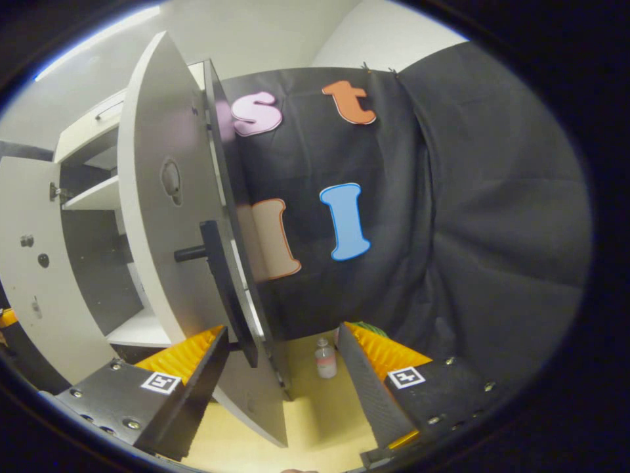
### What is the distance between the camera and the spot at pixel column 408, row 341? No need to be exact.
Looks like 914 mm.

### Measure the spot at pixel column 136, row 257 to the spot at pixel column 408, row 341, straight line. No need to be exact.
It comes to 1198 mm.

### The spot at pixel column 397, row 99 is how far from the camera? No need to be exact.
Depth: 659 mm.

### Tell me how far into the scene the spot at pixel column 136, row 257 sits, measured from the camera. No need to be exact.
Roughly 88 mm from the viewpoint.

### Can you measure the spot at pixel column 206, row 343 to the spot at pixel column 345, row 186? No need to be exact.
Somewhere around 706 mm.

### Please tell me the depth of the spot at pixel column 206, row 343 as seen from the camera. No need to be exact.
The camera is 104 mm from the spot at pixel column 206, row 343.

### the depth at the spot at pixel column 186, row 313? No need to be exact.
I'd estimate 112 mm.

